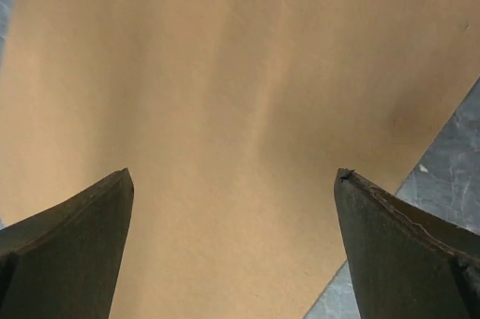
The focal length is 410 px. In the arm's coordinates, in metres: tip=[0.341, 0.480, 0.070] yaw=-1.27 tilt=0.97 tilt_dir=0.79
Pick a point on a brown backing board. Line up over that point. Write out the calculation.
Brown backing board: pixel (251, 47)
Where the gripper would land: (295, 162)
Offset right in the image ≈ -0.024 m
Offset up in the image ≈ 0.055 m
Image right, in the arm's axes = (cos(yaw), sin(yaw)) = (cos(-1.27), sin(-1.27)) = (0.296, -0.955)
Image up, in the arm's axes = (-sin(yaw), cos(yaw)) = (0.955, 0.296)
Move = offset right × image right + offset up × image up = -0.024 × (0.296, -0.955) + 0.055 × (0.955, 0.296) = (0.045, 0.039) m
Goal = tip + move = (0.341, 0.480) + (0.045, 0.039) = (0.386, 0.519) m
Distance to move = √(0.045² + 0.039²) = 0.060 m
Lined up before moving (within 0.02 m)? 0.060 ≥ 0.02, so no
